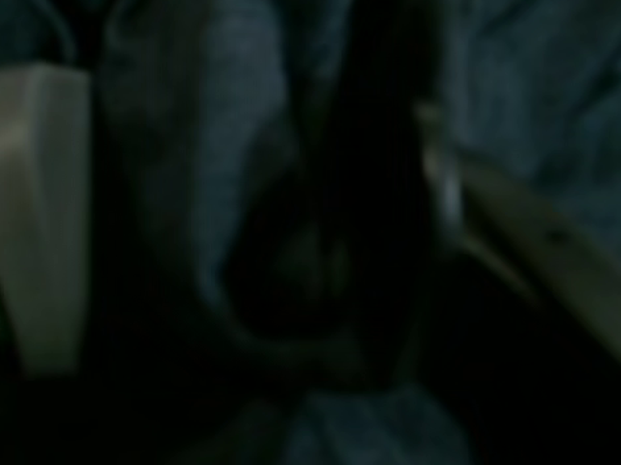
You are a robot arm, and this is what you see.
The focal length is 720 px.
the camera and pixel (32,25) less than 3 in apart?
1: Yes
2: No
2
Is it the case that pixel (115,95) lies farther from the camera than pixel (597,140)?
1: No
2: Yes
1
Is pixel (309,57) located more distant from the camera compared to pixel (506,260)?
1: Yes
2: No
1
